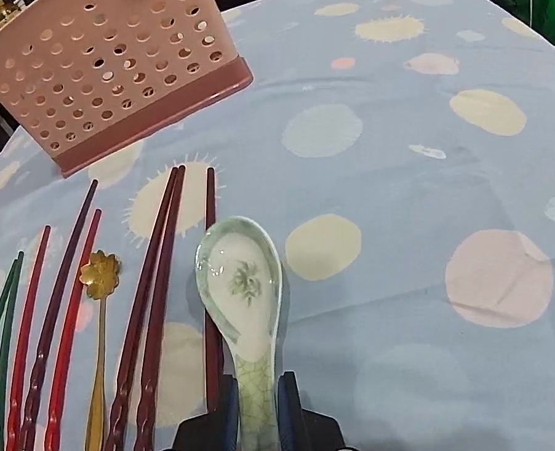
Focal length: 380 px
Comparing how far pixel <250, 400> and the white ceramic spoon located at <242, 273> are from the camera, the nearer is pixel <250, 400>.
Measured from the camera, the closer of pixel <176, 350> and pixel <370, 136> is pixel <176, 350>.
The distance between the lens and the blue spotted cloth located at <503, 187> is 163 mm.
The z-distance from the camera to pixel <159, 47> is 249 mm.
